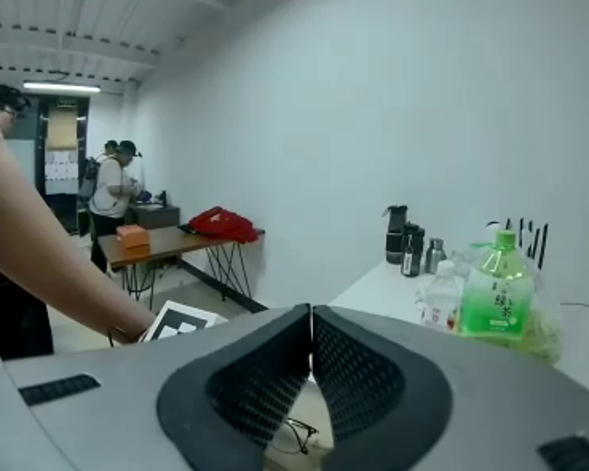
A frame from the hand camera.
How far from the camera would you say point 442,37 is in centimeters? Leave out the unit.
72.0
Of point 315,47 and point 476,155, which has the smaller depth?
point 476,155
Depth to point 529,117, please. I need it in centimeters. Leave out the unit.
61.3
